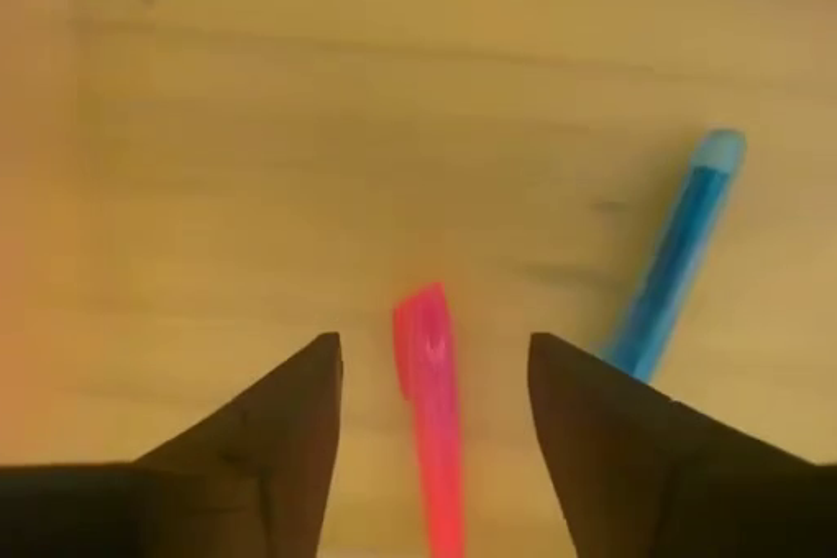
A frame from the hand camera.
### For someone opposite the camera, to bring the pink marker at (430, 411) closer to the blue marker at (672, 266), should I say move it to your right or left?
Left.

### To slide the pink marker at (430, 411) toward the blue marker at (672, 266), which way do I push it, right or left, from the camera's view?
Right.

